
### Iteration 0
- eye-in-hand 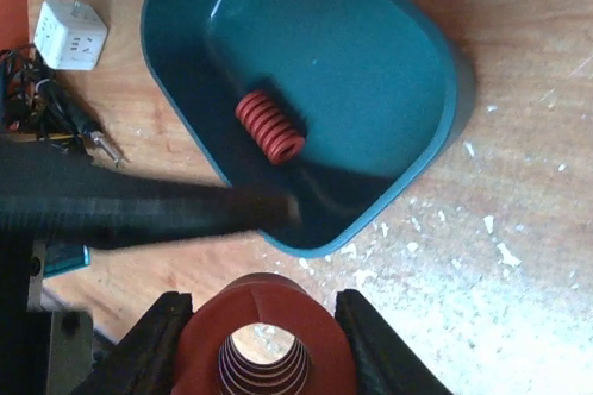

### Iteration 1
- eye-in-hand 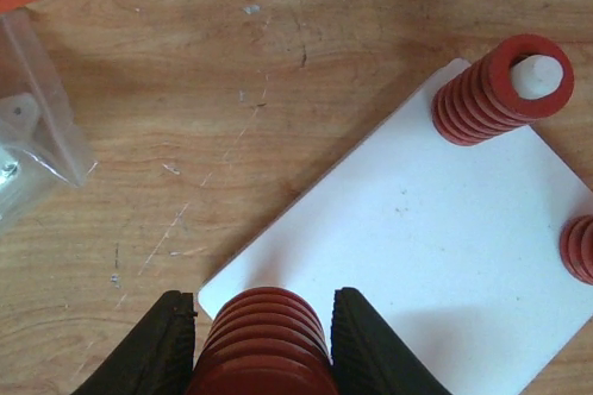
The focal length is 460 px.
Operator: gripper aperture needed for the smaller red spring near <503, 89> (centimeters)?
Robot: 2.7
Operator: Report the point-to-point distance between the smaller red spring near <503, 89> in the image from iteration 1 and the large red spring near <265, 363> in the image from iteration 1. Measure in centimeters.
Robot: 12.4
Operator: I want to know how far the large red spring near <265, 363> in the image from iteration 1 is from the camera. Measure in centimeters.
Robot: 7.6
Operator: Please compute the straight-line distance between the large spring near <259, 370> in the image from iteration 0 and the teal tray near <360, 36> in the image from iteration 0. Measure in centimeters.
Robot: 25.2
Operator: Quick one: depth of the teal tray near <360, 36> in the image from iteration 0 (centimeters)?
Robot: 30.7
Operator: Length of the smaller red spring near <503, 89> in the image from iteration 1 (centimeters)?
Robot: 5.6
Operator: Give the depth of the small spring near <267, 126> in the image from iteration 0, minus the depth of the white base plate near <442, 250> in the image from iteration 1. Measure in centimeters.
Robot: 13.9
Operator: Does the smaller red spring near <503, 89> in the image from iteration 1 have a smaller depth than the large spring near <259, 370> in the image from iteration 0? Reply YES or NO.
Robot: NO
